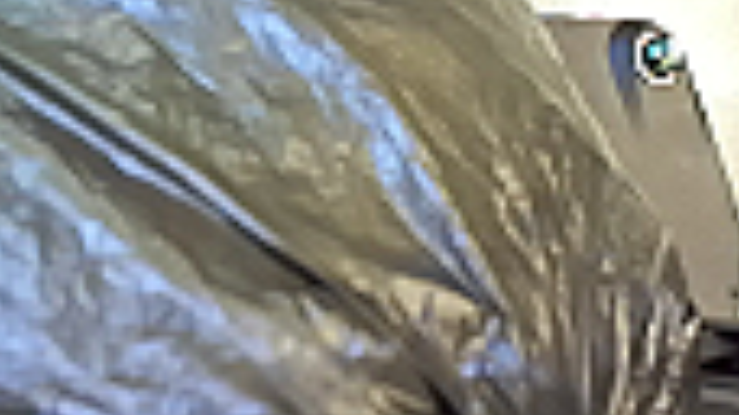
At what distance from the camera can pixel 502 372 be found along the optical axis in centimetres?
12.4

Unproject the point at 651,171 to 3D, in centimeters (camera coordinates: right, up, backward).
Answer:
(26.7, 3.4, -57.0)

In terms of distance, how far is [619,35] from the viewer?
0.577m

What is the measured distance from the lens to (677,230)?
0.564 meters

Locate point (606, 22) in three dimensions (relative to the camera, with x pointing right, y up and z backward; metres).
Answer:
(0.231, 0.182, -0.582)

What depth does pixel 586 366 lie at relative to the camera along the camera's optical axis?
13.5 cm

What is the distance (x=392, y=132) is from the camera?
5.20 inches

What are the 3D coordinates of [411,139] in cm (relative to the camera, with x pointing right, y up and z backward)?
(0.9, 1.5, -13.2)

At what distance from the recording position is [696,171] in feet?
1.947

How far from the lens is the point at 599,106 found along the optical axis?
21.52 inches

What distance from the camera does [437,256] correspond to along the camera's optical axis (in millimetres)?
127

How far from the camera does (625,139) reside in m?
0.558
